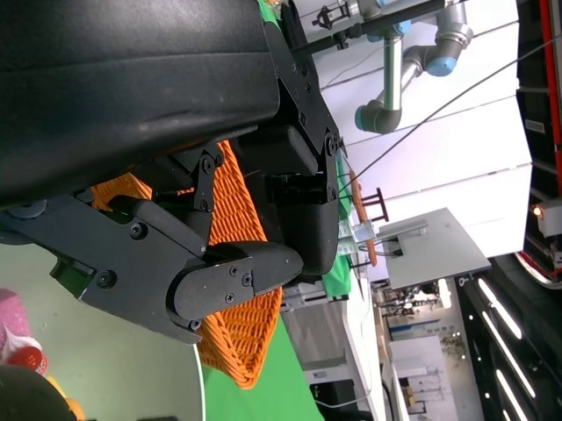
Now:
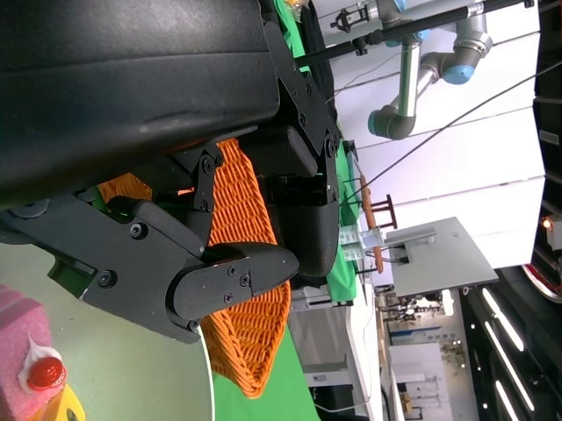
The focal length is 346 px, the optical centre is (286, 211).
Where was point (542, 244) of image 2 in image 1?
[533, 231]
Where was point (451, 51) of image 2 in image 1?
[433, 44]
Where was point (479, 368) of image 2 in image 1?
[479, 359]
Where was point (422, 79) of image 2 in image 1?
[406, 73]
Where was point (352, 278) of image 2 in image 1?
[346, 272]
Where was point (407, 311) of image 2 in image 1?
[405, 306]
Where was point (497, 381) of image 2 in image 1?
[498, 371]
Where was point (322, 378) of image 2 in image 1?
[322, 374]
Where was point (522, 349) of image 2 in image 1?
[520, 337]
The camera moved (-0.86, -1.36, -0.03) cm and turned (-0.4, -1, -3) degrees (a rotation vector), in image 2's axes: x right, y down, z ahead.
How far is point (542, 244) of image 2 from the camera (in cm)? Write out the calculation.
Match in image 1: (533, 231)
Lens distortion: small
Corrected for the turn = (533, 231) rotated by (0.4, 1, 3) degrees = (541, 242)
Disparity in y = 242 − 244 = -2 px, too small to triangulate
Estimated depth ≈ 383.6 cm
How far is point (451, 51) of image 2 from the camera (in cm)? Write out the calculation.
Match in image 1: (433, 44)
Lens distortion: small
Corrected for the turn = (433, 44) rotated by (0.4, 1, 3) degrees = (449, 48)
Disparity in y = 48 − 51 = -3 px, too small to triangulate
Estimated depth ≈ 150.3 cm
